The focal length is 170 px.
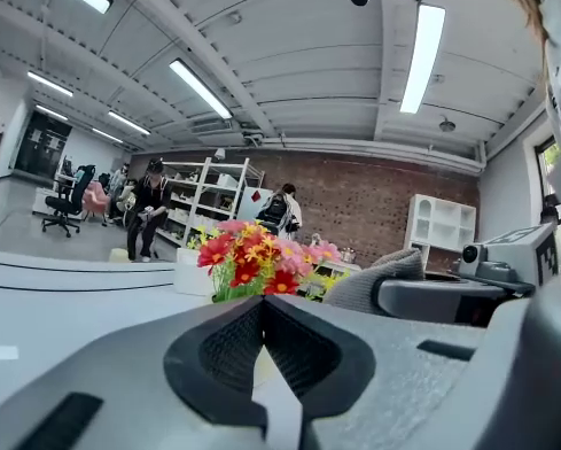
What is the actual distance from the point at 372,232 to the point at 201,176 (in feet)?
10.87

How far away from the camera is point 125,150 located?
4.25 metres

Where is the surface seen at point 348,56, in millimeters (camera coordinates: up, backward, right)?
(1808, -1363, 804)

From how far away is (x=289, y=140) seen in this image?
2.88 metres

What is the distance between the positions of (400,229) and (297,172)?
2038mm

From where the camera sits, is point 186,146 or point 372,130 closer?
point 372,130

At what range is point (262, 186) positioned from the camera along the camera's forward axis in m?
3.46

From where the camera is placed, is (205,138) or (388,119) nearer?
(388,119)

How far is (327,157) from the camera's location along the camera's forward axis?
9.995 ft

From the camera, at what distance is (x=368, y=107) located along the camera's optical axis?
2.06 m

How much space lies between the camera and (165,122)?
3.62m

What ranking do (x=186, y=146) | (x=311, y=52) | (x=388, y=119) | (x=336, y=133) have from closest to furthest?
1. (x=311, y=52)
2. (x=388, y=119)
3. (x=336, y=133)
4. (x=186, y=146)

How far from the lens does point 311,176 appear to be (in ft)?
10.25

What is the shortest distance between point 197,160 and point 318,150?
3255mm

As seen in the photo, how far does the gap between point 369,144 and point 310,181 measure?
1202 millimetres

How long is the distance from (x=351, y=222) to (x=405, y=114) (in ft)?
6.03

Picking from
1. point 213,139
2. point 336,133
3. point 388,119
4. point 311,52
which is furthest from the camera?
point 213,139

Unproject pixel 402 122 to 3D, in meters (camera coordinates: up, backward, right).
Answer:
(1.494, -2.114, 1.882)

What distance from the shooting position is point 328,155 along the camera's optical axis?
9.983 ft

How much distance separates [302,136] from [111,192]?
475.3 centimetres

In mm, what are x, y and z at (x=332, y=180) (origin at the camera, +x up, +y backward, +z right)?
(773, -2990, 926)

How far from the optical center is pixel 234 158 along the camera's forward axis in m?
3.80

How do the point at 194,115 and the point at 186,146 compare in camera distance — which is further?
the point at 186,146
